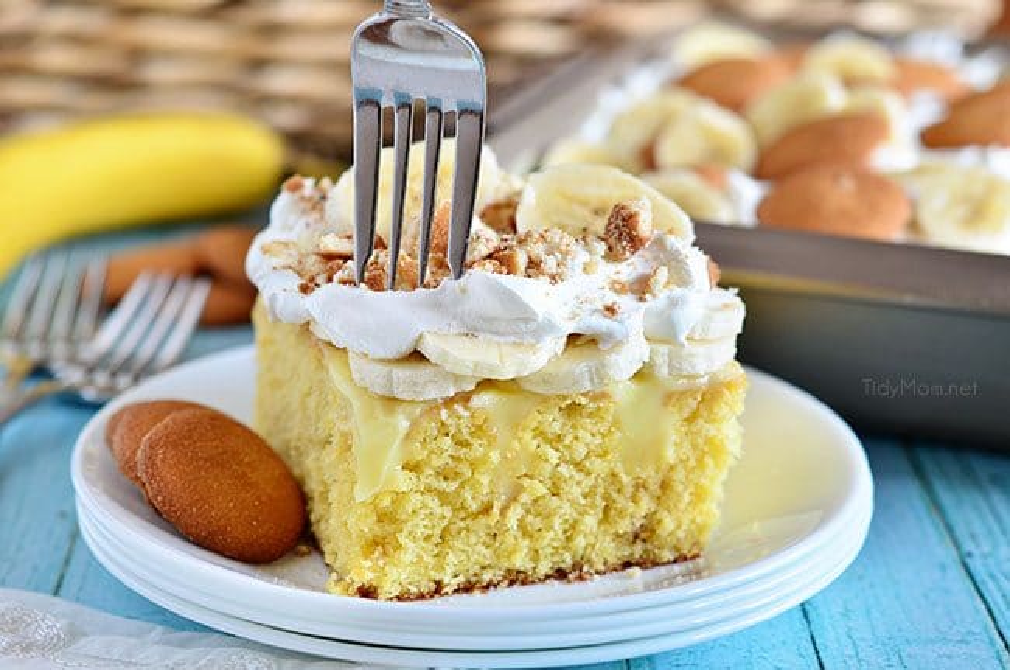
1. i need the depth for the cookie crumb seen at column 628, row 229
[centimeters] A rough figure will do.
41 centimeters.
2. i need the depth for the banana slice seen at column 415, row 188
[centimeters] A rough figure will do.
43 centimeters.
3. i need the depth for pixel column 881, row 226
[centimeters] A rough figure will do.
52 centimeters.
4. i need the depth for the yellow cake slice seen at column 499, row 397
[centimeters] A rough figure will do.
40 centimeters.
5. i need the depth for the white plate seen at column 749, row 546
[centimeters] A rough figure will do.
42 centimeters.
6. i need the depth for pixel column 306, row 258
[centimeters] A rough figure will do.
42 centimeters.
